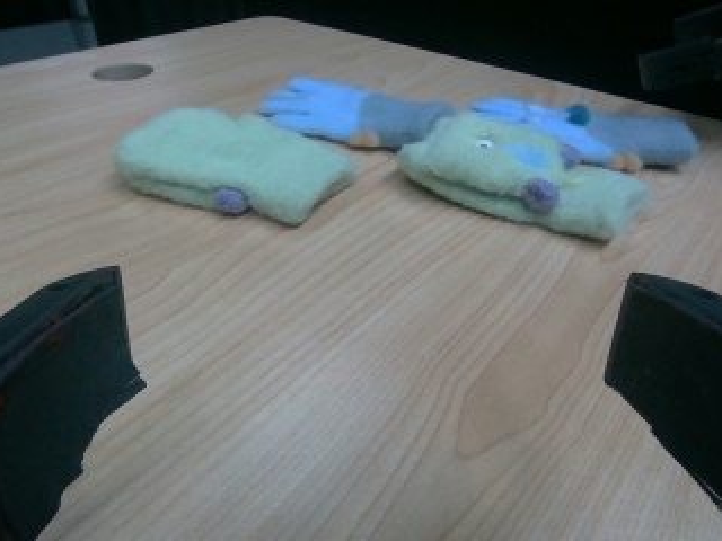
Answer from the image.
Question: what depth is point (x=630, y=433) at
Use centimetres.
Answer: Approx. 15.5 cm

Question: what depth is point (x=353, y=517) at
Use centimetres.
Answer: Approx. 12.6 cm

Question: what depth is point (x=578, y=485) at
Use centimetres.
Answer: Approx. 13.9 cm

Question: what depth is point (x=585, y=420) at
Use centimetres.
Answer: Approx. 15.7 cm

